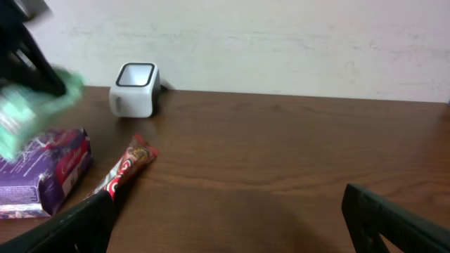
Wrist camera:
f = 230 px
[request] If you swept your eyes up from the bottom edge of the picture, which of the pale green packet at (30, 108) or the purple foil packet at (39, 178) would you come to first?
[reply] The purple foil packet.
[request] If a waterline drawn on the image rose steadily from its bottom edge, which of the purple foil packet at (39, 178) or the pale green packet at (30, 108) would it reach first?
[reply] The purple foil packet.
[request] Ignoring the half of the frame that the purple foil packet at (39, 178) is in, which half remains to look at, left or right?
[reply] Right.
